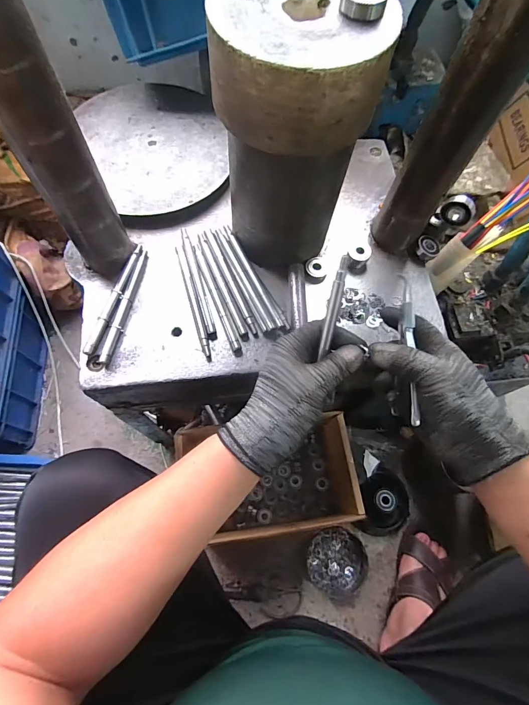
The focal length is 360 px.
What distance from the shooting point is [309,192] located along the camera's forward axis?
0.376 m

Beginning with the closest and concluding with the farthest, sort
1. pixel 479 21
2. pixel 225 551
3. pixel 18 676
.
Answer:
pixel 18 676, pixel 479 21, pixel 225 551

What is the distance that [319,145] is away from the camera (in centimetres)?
30.0

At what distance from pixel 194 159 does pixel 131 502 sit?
1.534 ft

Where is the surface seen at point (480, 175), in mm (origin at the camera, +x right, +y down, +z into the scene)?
(370, -303, 626)

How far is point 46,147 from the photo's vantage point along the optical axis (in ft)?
1.045

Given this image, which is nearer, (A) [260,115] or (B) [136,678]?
(A) [260,115]

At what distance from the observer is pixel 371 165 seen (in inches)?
22.68

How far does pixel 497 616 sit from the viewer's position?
36.9 cm

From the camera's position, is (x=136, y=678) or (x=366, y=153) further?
(x=366, y=153)

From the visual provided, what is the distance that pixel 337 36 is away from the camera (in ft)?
0.861

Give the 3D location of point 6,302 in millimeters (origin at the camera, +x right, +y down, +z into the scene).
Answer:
(-552, -107, 756)

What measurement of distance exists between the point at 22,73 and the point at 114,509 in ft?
1.132

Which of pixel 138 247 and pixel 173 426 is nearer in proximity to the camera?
pixel 138 247

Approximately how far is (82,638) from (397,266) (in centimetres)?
52.4

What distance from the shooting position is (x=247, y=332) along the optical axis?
445mm

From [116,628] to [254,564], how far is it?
1.800ft

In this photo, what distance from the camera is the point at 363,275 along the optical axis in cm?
49.3

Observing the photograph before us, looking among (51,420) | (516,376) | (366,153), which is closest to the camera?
(366,153)

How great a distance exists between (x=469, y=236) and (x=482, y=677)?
0.520 metres

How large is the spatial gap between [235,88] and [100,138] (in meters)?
0.368

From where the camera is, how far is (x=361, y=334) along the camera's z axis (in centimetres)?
46.0

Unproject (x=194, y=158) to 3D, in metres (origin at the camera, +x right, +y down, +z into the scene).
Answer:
(-0.103, -0.284, 0.527)
